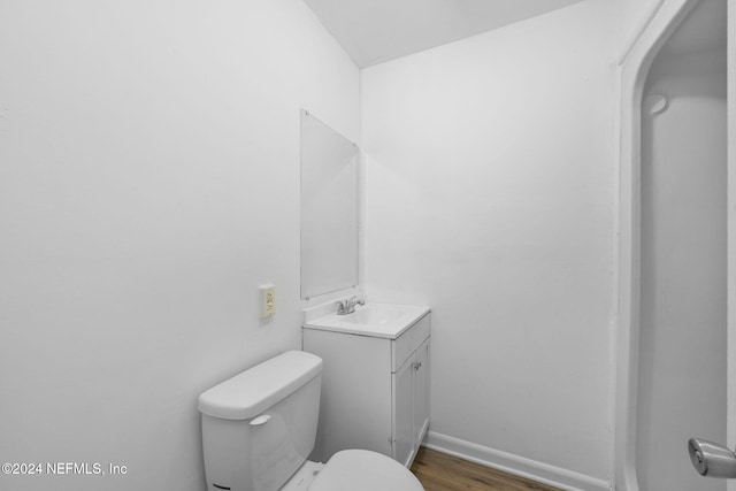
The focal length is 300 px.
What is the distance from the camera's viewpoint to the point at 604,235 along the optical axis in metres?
1.45

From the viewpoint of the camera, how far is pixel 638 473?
1.31 metres

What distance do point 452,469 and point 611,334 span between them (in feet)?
3.53

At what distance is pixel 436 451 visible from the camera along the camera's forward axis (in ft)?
5.82

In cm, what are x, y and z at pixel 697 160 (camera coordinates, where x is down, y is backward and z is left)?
(-35, -122, -135)

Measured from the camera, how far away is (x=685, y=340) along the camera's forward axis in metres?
1.24

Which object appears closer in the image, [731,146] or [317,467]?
[731,146]

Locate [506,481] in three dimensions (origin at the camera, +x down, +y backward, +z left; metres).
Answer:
(1.22, -1.55, -0.72)

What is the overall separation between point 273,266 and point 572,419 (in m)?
1.66

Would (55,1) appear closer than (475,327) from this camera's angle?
Yes

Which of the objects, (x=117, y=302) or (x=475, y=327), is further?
(x=475, y=327)

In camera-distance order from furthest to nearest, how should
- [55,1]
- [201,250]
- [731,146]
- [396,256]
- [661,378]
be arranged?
[396,256]
[661,378]
[201,250]
[55,1]
[731,146]

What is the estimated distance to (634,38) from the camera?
3.98 ft

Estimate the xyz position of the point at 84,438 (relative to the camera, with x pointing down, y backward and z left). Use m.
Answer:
(0.48, -0.74, 0.70)

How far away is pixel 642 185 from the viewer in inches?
51.4

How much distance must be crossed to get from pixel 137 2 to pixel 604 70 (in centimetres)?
190

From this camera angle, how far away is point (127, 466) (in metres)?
0.82

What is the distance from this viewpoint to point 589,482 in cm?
146

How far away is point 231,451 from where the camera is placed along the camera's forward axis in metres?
0.91

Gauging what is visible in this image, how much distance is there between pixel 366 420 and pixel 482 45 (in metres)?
2.08

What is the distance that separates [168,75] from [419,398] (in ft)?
5.84

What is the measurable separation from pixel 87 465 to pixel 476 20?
2348 mm

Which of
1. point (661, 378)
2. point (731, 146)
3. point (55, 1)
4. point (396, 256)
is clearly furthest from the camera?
point (396, 256)
